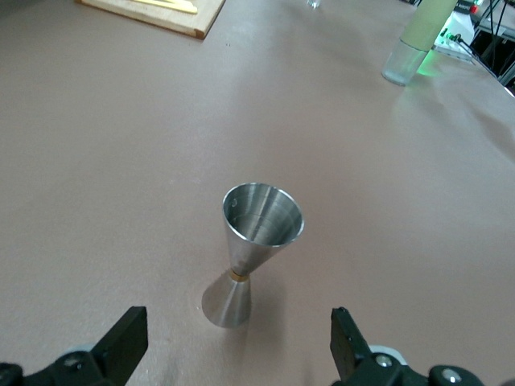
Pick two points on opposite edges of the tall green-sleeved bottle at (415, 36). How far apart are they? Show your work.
True size ≈ 6.5 cm
Endpoints: (405, 30), (431, 45)
Size in pixels = √((431 - 405)² + (45 - 30)²) = 30 px
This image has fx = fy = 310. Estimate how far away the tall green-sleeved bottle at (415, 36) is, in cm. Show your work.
Depth = focal length · true size / size in pixels = 310 · 6.5 / 30 = 67.2 cm
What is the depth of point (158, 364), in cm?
21.1
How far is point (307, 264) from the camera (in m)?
0.302
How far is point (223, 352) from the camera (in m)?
0.227
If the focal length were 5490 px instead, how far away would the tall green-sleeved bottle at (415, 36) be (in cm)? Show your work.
Depth = focal length · true size / size in pixels = 5490 · 6.5 / 30 = 1189.5 cm
